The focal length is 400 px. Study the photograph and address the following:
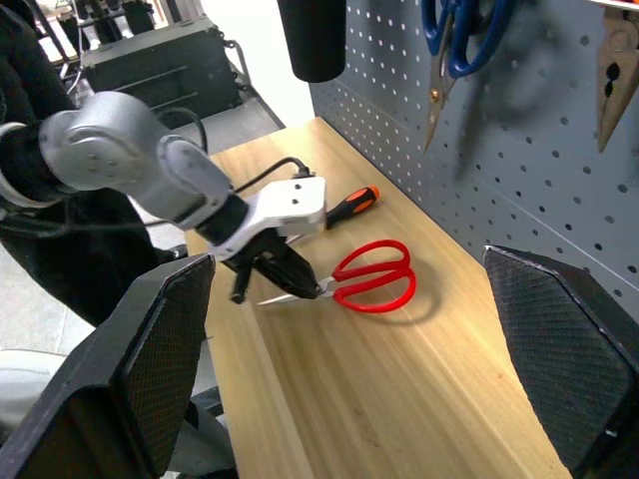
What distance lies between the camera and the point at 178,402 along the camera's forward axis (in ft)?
0.249

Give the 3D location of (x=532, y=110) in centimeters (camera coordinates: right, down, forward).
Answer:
(15.0, -8.9, 26.8)

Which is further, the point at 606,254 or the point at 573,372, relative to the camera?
the point at 606,254

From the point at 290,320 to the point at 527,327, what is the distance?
1.124 ft

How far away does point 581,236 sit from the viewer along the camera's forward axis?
27.3 cm

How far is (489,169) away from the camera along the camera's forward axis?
1.104ft

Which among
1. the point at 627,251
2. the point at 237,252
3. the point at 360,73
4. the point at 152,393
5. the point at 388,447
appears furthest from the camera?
the point at 360,73

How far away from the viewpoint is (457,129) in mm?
355

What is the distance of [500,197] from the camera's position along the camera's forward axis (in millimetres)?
339

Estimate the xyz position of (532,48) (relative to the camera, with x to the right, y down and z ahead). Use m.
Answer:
(0.138, -0.121, 0.245)

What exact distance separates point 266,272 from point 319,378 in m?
0.109

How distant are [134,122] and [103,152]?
0.100ft

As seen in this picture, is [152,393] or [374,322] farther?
[374,322]

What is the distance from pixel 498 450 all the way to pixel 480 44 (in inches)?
11.43

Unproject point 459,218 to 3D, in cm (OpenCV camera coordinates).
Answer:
(15.5, -2.3, 41.7)

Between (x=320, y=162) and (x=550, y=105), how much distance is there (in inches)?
15.60

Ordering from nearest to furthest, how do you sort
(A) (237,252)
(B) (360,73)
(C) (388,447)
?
1. (C) (388,447)
2. (A) (237,252)
3. (B) (360,73)

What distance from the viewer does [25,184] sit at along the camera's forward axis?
0.303 m

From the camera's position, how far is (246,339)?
408 millimetres

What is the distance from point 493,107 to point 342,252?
228 millimetres

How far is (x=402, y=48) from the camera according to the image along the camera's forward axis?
0.383m

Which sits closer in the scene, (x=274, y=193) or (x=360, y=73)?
(x=274, y=193)

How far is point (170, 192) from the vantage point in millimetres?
304
